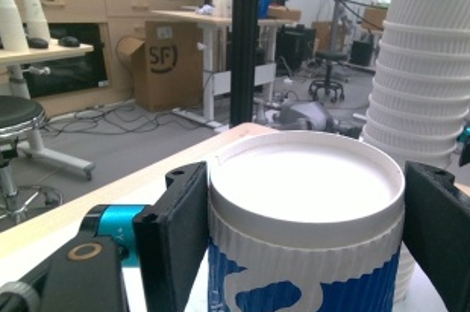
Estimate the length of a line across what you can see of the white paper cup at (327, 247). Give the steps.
True size ≈ 5.1 cm
Edges: (209, 247), (397, 247)
Size in the image = 397 − 209 = 188 px
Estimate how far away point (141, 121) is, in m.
2.374
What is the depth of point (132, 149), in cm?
197.8
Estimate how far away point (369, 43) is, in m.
4.671
